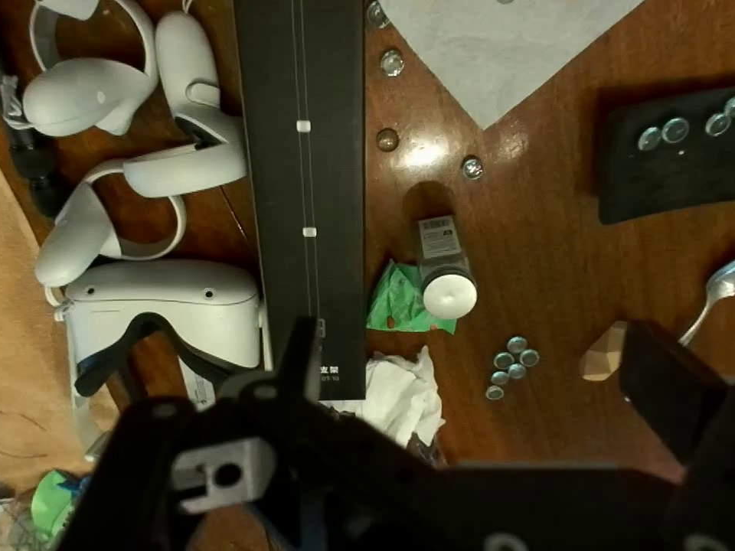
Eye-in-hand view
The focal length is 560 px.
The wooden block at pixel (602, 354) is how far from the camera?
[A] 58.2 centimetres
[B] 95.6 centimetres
A

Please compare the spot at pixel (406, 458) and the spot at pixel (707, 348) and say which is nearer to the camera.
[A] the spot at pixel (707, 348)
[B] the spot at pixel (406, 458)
B

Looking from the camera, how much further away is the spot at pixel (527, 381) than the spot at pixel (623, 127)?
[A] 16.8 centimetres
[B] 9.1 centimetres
A

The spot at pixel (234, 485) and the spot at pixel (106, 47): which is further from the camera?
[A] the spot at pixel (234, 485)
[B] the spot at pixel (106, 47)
B

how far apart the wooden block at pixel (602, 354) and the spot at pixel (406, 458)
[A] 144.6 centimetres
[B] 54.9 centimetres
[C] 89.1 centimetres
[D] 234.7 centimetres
B

